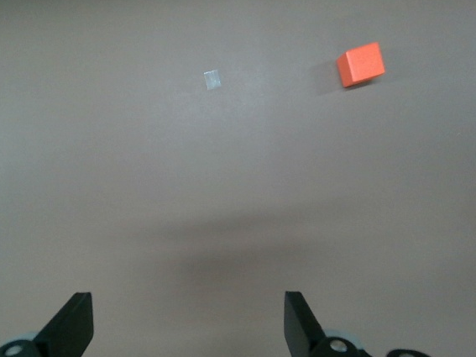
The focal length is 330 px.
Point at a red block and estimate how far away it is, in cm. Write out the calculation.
Location: (361, 65)
Opposite edges: (355, 48), (365, 80)
Span in the image = √((365 - 355)² + (80 - 48)²) = 34 px
Real span ≈ 5.1 cm
Depth = focal length · real span / span in the image = 330 · 5.1 / 34 = 49.5 cm
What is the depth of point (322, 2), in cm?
53.1
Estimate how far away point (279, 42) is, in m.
0.542
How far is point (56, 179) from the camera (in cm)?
59.3
